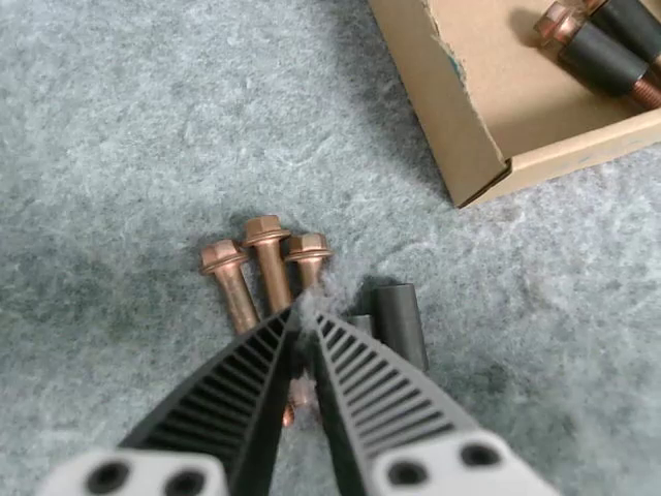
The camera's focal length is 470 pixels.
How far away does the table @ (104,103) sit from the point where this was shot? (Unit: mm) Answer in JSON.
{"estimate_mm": 204}
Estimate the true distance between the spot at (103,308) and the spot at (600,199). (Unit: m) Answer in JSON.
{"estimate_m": 0.216}
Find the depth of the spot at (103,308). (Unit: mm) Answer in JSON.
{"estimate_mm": 186}
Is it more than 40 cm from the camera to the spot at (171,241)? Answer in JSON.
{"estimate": false}
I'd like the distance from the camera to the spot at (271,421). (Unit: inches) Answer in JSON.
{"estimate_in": 4.0}
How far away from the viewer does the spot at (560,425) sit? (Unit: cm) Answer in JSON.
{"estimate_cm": 18.6}
